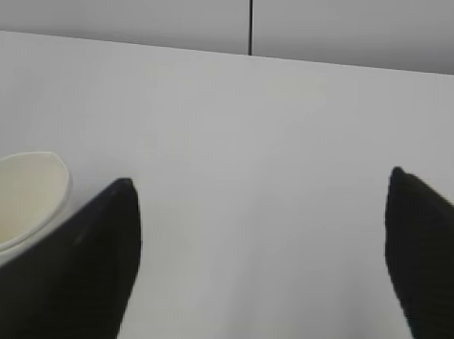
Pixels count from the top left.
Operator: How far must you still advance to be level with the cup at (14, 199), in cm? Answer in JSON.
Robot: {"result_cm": 17.2}
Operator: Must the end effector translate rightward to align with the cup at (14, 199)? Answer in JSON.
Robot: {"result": false}
